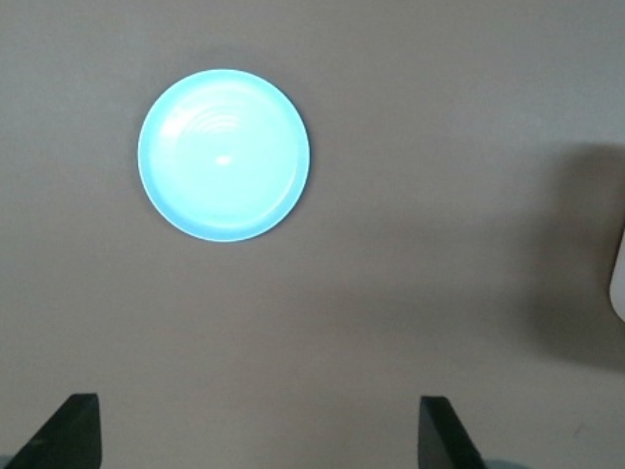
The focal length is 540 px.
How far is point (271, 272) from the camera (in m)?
0.616
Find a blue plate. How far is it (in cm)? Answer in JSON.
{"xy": [222, 147], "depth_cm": 59.6}
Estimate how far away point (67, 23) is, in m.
0.584
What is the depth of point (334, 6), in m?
0.585
